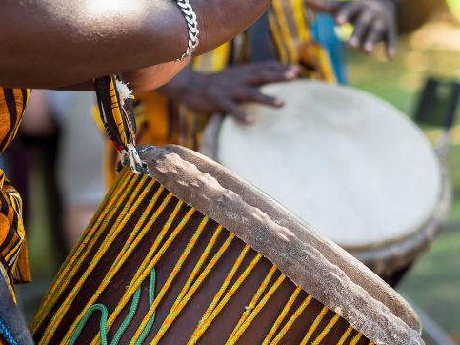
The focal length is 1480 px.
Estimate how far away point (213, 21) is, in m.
1.304
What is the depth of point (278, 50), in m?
2.025
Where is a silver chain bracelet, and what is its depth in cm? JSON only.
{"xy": [186, 12], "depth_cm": 128.9}
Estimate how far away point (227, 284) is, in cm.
137.4
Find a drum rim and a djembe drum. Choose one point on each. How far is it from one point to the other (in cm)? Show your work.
Drum rim: pixel (383, 246), depth ≈ 181.8 cm
Djembe drum: pixel (342, 170), depth ≈ 191.0 cm
Difference across the image ≈ 10.2 cm
Depth difference = 191.0 − 181.8 = 9.2 cm
Total distance = √(difference across the image² + depth difference²) = √(10.2² + 9.2²) = 13.7 cm
